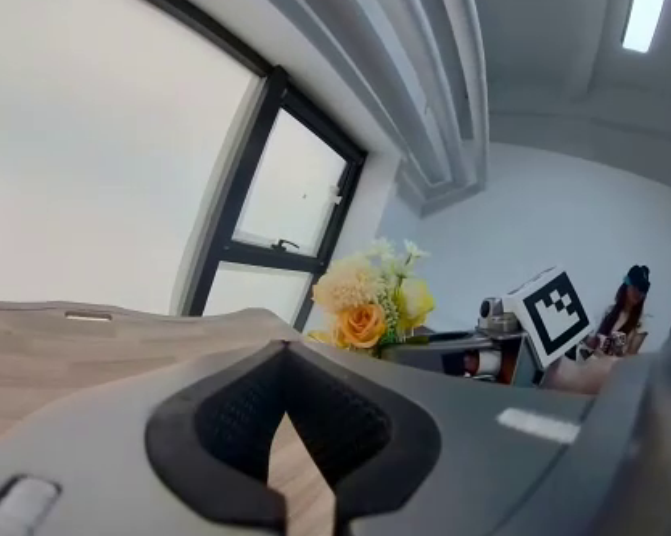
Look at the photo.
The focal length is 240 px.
In the real scene, pixel (x=369, y=65) and pixel (x=209, y=235) are separated by 118 cm, point to point.
In the real scene, pixel (x=269, y=290) and pixel (x=63, y=243) are separated by 112 cm, point to point.
In the real scene, pixel (x=256, y=271) and pixel (x=169, y=39) are separated by 121 cm, point to point.
The distance from the camera to pixel (x=269, y=290) minus the distance to pixel (x=209, y=235) comes out to 56 cm.
Compared with pixel (x=250, y=182), pixel (x=256, y=271) is farther from the lens by 36 cm.
In this photo, of pixel (x=169, y=39) and pixel (x=369, y=65), the one closer to the camera is pixel (x=169, y=39).
Looking through the camera, pixel (x=63, y=243) is about 52 cm away.
